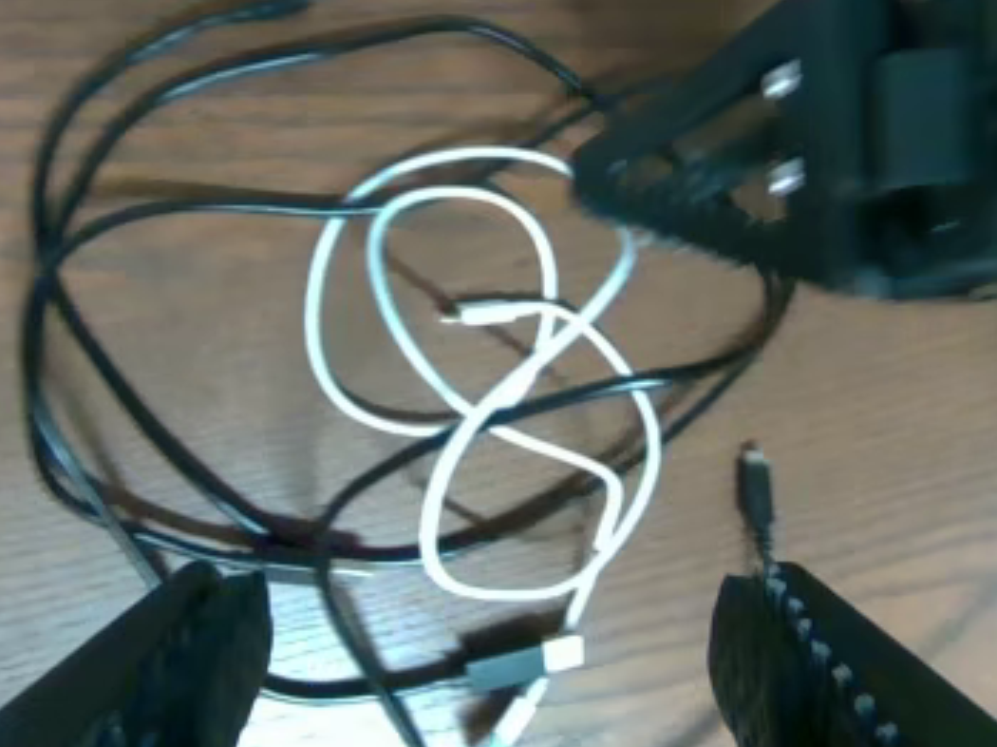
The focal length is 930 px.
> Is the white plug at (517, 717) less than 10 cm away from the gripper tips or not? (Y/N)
N
